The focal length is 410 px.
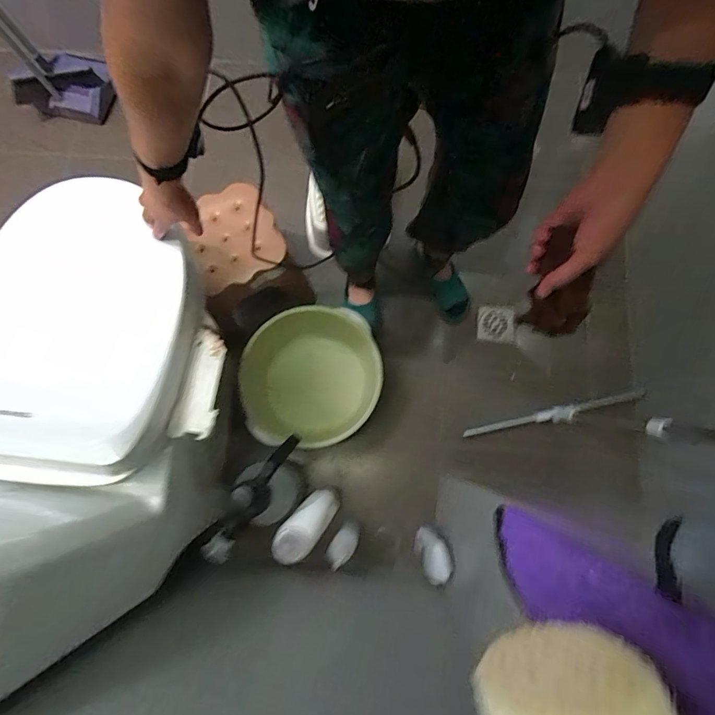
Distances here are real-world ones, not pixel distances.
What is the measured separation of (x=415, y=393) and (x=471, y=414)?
6.45 inches

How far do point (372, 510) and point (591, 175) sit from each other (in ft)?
2.864

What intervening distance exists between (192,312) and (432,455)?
2.354 feet

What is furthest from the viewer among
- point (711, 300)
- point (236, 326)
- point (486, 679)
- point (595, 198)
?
point (236, 326)

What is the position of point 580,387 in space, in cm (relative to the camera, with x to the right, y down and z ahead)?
(56.6, 7.6, 104.1)

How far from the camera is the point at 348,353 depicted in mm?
1141

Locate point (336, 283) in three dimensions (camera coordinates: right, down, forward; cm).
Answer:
(-6.1, -21.6, 118.9)

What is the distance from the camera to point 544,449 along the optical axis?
102.7cm

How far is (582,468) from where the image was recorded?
96.4 cm

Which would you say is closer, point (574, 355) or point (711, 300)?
point (711, 300)

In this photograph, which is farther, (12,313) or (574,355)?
(574,355)

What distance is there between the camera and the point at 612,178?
396 mm

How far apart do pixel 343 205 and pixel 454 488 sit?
770 millimetres

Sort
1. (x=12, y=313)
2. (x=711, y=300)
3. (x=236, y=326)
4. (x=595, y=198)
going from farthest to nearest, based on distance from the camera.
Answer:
(x=236, y=326)
(x=711, y=300)
(x=12, y=313)
(x=595, y=198)

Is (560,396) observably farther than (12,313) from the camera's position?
Yes

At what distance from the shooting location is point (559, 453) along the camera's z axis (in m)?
1.005

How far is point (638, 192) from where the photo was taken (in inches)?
15.17

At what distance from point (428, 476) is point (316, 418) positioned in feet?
1.093

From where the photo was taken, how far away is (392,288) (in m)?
1.151

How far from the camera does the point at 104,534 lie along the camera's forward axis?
56.4 centimetres

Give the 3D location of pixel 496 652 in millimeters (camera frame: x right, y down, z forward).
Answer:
(63, 134, 186)

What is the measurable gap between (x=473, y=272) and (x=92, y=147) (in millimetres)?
1307

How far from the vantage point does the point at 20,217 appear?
71.6 cm
